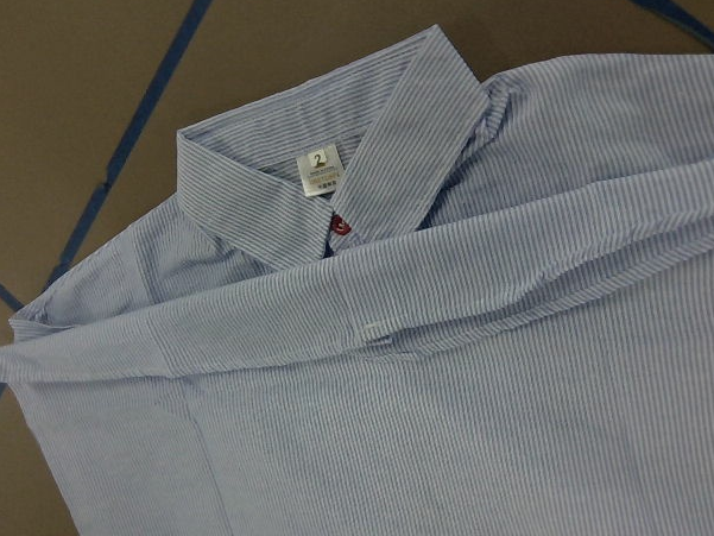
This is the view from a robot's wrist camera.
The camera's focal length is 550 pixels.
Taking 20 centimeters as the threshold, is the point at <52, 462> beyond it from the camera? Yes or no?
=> Yes
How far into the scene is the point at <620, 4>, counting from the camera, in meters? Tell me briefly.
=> The point at <620, 4> has a depth from the camera of 0.249 meters.
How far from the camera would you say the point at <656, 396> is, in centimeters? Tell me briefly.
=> The point at <656, 396> lies at roughly 26.2 centimeters from the camera.
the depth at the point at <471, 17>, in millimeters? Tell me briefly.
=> In this image, the depth of the point at <471, 17> is roughly 269 millimeters.
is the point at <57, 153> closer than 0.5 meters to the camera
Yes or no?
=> Yes
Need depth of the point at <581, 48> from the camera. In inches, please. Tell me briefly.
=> Measured from the camera, the point at <581, 48> is 10.1 inches away.
